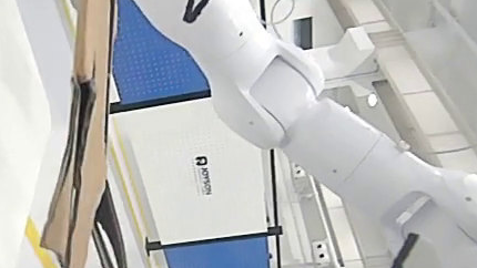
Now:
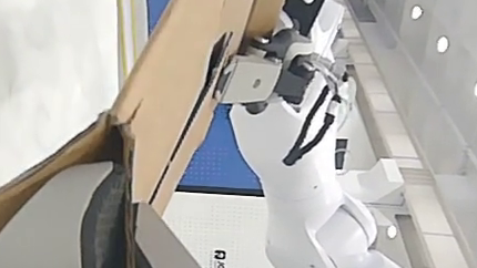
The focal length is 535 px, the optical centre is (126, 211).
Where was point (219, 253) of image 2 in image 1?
[200, 159]
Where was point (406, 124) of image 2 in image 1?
out of view
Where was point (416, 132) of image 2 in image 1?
out of view
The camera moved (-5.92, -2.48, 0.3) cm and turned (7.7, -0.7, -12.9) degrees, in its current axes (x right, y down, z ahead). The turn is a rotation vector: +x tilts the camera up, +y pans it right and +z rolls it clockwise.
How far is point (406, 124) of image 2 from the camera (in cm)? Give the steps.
In image 1: out of view, so can't triangulate
Depth ≈ 613.1 cm
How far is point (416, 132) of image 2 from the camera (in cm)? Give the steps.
In image 1: out of view, so can't triangulate
Depth ≈ 601.4 cm
